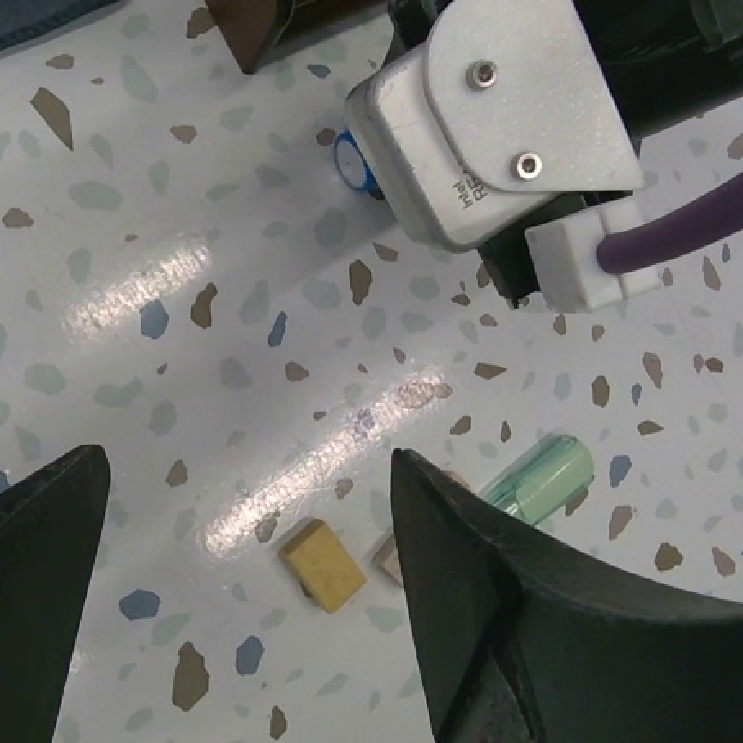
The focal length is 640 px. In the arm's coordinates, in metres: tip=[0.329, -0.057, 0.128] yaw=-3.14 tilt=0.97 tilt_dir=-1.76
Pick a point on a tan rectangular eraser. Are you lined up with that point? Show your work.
Tan rectangular eraser: pixel (316, 555)
Spot straight below the gripper: (176, 443)
Gap right in the image ≈ 0.057 m
Gap up in the image ≈ -0.046 m
Image right, in the arm's axes = (cos(yaw), sin(yaw)) = (cos(-3.14), sin(-3.14)) = (-1.000, -0.002)
Image up, in the arm's axes = (-sin(yaw), cos(yaw)) = (0.002, -1.000)
Move = gap right × image right + gap up × image up = 0.057 × (-1.000, -0.002) + (-0.046) × (0.002, -1.000) = (-0.057, 0.046) m
Goal = tip + move = (0.329, -0.057) + (-0.057, 0.046) = (0.272, -0.011) m
Length of the move = √((-0.057)² + 0.046²) = 0.073 m
Lined up (within 0.02 m)? 0.073 ≥ 0.02, so no
